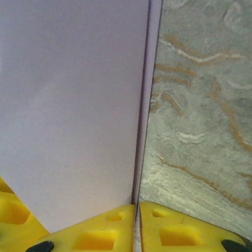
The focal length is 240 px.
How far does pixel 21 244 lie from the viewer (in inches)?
3.45

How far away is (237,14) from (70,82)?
0.058 m

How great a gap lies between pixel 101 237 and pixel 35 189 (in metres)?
0.047

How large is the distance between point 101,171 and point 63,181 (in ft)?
0.067

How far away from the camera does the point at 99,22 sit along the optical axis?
0.244 ft

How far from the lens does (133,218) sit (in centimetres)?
7.8

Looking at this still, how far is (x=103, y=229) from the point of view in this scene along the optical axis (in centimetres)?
7.2

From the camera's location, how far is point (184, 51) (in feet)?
0.201

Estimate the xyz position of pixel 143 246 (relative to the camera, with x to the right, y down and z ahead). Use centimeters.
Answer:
(0.5, 3.1, 6.2)

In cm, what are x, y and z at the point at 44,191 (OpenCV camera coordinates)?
(-3.5, 2.8, 10.6)

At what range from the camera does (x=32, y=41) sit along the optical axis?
0.321ft

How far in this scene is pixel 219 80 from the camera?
5.7cm

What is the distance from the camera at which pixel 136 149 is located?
86 mm

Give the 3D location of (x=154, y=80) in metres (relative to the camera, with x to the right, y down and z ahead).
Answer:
(0.008, -0.013, 0.072)

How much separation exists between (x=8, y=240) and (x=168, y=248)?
5.8 centimetres

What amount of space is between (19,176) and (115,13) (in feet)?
0.269

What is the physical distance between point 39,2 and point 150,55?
5.2 cm

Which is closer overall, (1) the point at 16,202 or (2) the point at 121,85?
(2) the point at 121,85

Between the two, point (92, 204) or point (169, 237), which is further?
point (92, 204)

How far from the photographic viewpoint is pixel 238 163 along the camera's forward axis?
0.059 meters

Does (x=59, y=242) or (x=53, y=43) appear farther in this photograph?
(x=53, y=43)
